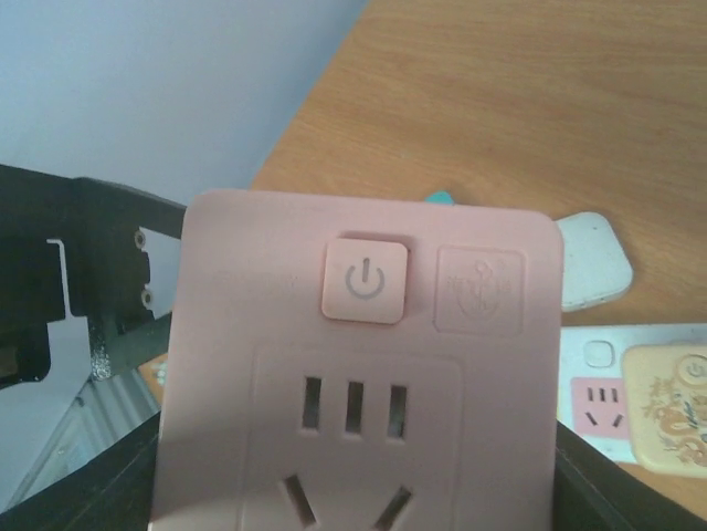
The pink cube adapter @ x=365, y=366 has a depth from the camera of 2.5 inches.
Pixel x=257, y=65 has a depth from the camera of 22.4 inches.
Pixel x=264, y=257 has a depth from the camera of 2.6 inches.
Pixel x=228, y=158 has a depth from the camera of 23.5 inches.
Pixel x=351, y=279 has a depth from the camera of 2.5 inches.
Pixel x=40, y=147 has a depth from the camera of 17.8 inches.
